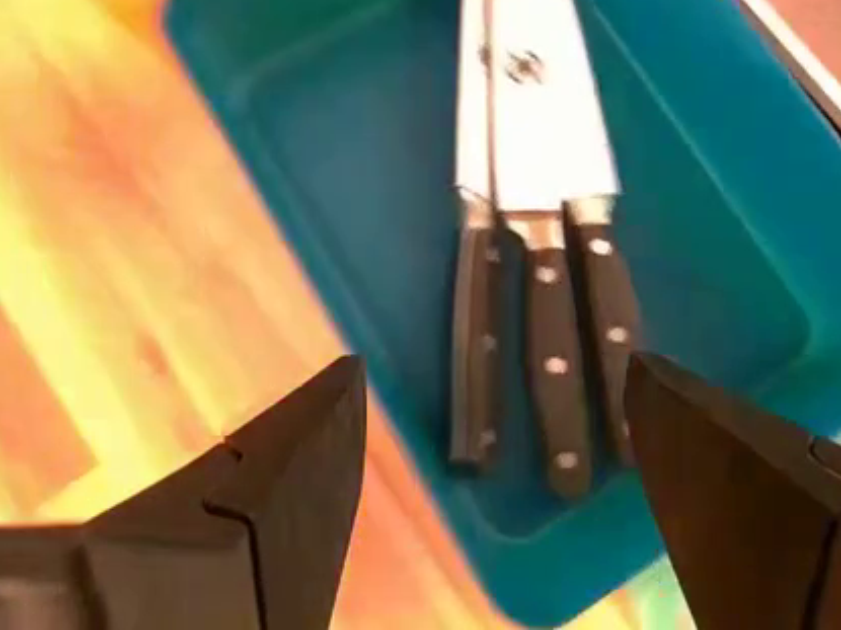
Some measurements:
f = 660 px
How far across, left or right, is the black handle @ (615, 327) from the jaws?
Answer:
2.2 inches to the right
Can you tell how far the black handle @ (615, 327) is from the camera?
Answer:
10.1 inches
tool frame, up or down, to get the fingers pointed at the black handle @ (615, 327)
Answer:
down
